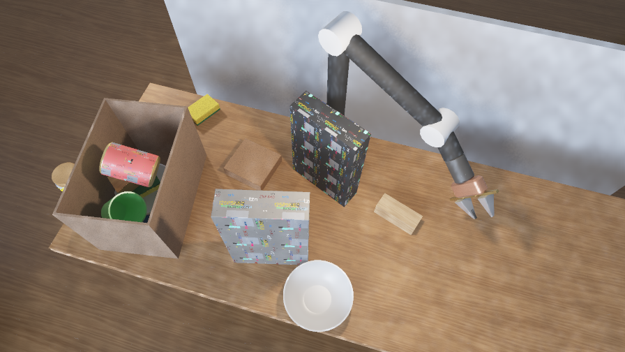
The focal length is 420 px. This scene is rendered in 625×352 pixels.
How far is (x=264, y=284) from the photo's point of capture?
100.0cm

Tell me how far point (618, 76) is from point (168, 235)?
117.1cm

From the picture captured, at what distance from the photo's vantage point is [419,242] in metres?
1.056

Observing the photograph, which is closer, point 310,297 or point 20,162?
point 310,297

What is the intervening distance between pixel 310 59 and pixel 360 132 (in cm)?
53.0

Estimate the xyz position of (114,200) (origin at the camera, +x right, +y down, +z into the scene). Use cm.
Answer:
(-45.6, 5.5, 96.0)

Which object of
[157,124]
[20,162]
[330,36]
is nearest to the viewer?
[330,36]

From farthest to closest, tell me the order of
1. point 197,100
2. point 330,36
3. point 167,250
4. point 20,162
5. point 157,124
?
point 20,162, point 197,100, point 157,124, point 167,250, point 330,36

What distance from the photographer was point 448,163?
2.934 feet

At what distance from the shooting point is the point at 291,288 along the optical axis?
97.2cm

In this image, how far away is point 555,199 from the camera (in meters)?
1.120

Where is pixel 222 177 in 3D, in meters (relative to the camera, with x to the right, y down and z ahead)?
(-0.246, 0.005, 1.135)

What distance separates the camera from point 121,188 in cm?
95.7

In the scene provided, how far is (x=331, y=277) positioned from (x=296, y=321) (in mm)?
135

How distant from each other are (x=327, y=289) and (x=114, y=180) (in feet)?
1.833

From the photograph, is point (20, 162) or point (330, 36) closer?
point (330, 36)

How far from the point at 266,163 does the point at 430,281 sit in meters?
0.512

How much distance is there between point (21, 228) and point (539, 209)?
192.5 centimetres

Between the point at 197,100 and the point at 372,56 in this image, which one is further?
the point at 197,100

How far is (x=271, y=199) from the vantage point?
788 millimetres

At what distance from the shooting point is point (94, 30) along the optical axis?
2285 mm

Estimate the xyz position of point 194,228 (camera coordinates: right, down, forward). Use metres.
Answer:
(-0.302, 0.135, 1.064)

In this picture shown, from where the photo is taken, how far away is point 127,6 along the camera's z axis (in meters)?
2.378
